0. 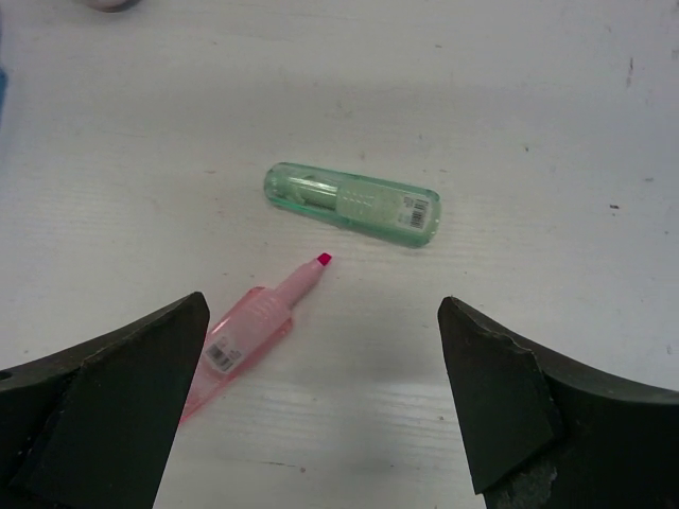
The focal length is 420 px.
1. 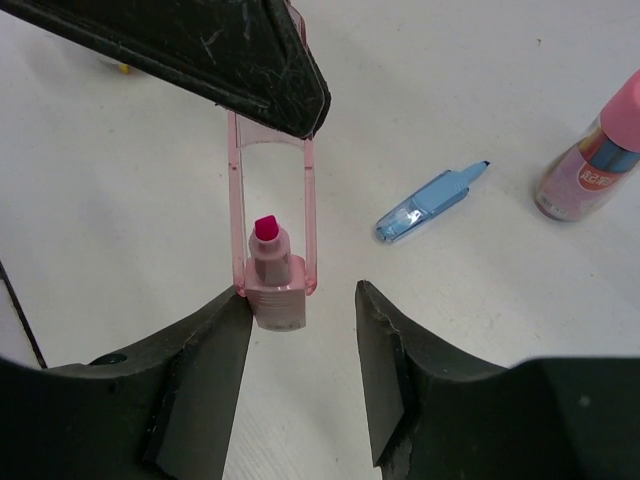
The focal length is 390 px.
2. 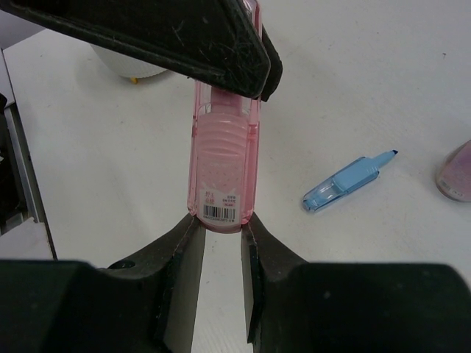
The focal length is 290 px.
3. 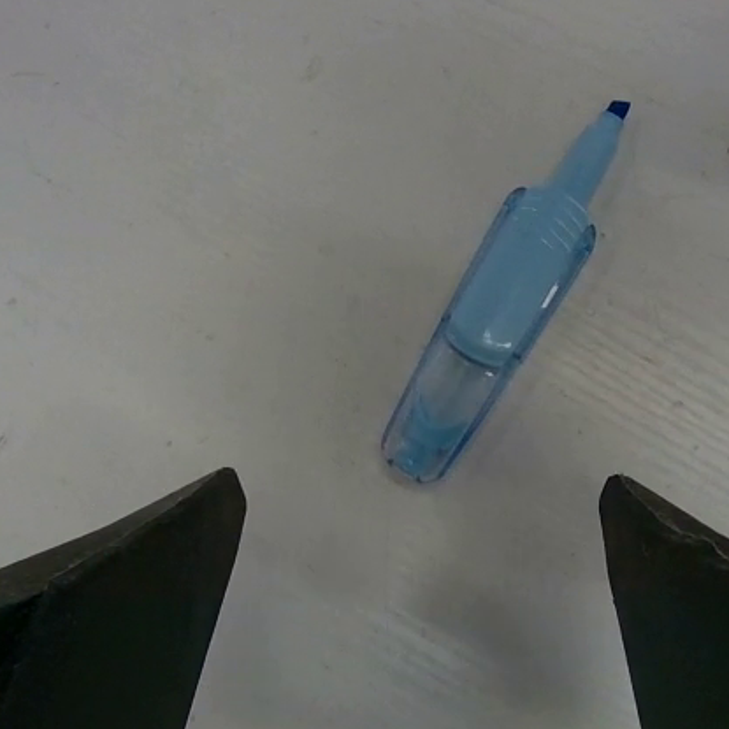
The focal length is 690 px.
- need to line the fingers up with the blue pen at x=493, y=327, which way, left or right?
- right
